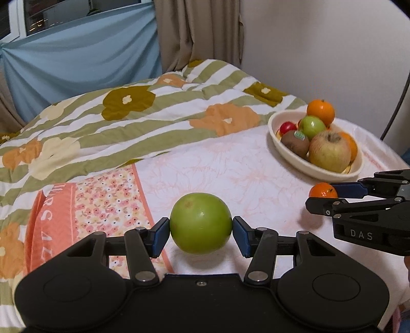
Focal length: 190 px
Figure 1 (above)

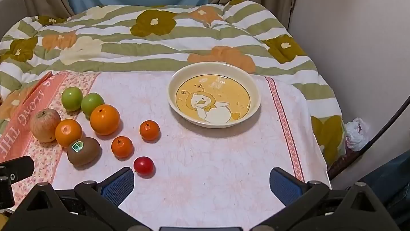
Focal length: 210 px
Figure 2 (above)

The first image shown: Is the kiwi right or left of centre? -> Right
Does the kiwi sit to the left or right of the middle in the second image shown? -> Left
